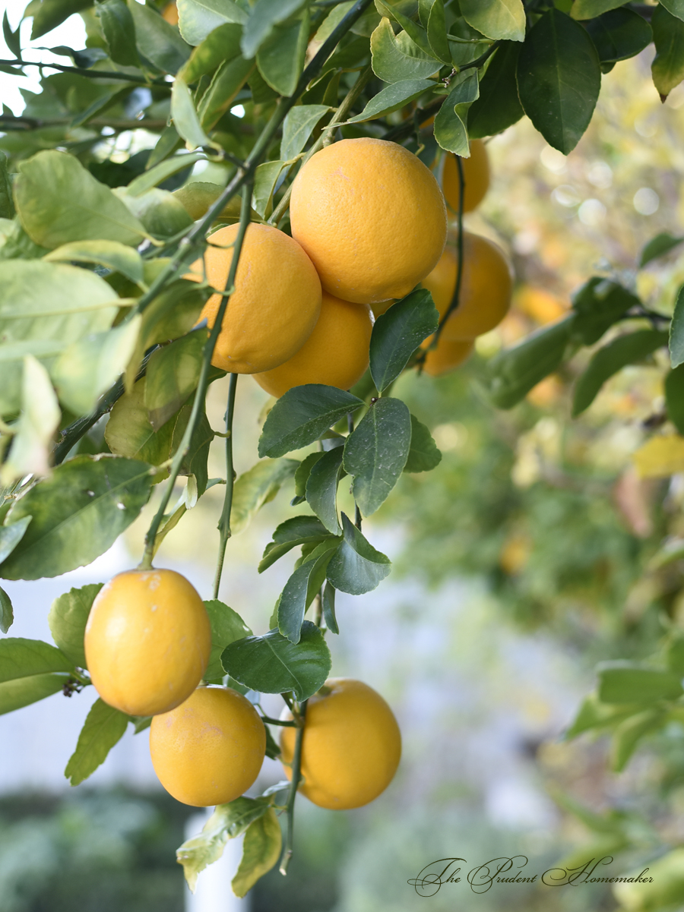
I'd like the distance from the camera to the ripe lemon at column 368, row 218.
47.8 cm
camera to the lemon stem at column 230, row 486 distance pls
49.4 cm
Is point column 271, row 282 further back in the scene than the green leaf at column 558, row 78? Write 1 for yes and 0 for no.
0
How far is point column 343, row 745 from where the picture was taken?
52.9 cm
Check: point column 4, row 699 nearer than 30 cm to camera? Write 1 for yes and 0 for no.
0
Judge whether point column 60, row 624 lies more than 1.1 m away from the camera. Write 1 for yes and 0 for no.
0
